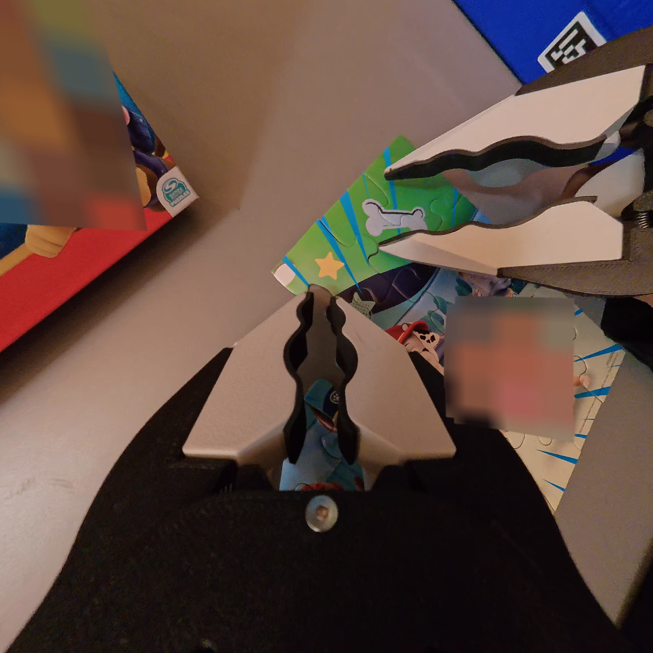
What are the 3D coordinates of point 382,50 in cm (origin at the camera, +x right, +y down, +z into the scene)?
(3.9, -19.3, 19.1)

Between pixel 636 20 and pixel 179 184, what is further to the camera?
pixel 636 20

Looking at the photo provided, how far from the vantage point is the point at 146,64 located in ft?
0.494

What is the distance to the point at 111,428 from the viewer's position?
0.413ft

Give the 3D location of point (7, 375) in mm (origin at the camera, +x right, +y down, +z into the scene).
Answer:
(-138, 21, 119)

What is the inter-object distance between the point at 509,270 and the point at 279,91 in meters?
0.169

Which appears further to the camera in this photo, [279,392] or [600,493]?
[600,493]

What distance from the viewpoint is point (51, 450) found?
0.119 m

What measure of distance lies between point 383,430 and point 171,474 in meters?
0.049

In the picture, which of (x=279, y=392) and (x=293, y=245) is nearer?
(x=279, y=392)

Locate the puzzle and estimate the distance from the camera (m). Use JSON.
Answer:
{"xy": [406, 300], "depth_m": 0.171}

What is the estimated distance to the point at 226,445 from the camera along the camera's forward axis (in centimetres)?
6.6

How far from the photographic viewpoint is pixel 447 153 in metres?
0.134

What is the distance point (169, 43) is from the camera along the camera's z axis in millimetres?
155

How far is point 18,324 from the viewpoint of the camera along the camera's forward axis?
101 mm

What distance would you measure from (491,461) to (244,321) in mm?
122

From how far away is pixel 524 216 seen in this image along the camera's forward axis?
0.204m

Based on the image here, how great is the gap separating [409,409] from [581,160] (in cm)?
13.8

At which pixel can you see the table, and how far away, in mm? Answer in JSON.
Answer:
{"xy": [247, 106], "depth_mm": 162}
